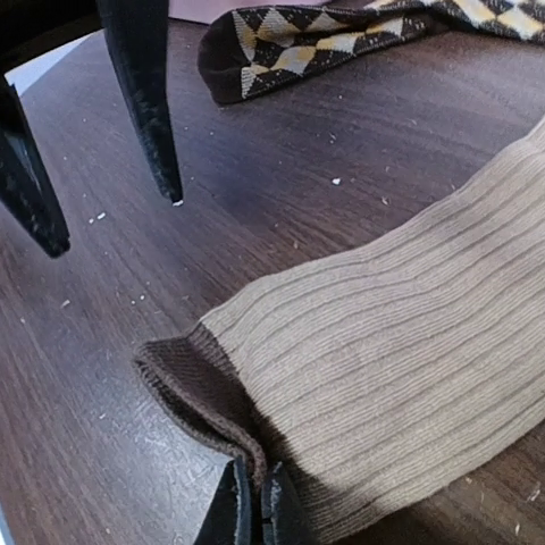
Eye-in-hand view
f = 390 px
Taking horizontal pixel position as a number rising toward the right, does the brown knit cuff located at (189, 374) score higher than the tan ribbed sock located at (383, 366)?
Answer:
No
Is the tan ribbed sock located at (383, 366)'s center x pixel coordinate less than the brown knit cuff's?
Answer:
No
